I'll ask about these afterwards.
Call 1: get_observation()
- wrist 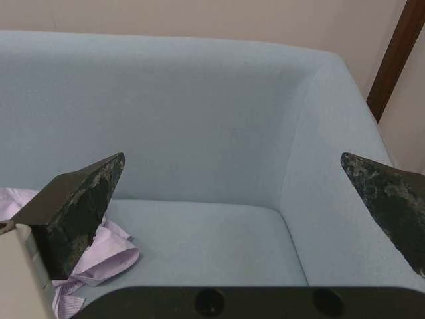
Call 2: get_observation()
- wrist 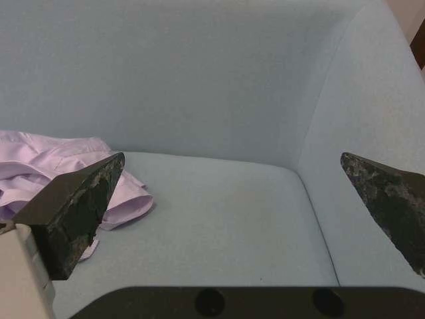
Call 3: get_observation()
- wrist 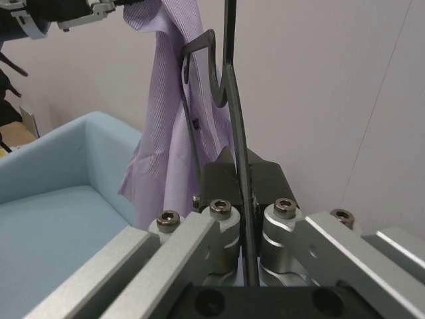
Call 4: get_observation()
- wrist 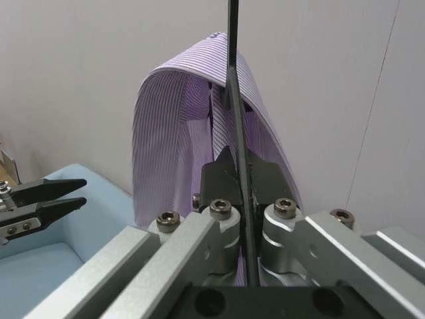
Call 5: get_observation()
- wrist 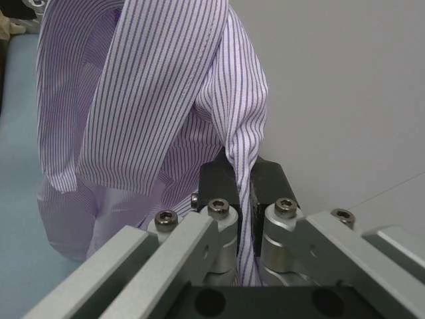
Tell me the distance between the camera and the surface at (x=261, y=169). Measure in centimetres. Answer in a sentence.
It's about 15.5 centimetres away.
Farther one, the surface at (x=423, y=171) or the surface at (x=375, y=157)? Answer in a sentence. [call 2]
The surface at (x=375, y=157) is further away.
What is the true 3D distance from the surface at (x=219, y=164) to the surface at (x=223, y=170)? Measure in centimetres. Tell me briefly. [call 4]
Looks like 0.8 centimetres.
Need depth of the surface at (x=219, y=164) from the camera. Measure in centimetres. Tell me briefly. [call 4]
16.4 centimetres from the camera.
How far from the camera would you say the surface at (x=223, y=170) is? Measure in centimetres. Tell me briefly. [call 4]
About 15.7 centimetres.
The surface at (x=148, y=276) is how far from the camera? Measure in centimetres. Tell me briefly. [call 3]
7.8 centimetres from the camera.
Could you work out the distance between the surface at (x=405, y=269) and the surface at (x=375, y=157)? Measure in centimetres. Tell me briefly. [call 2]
Close to 13.0 centimetres.
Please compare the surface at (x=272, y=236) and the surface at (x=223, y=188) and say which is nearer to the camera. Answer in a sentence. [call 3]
The nearer one is the surface at (x=272, y=236).
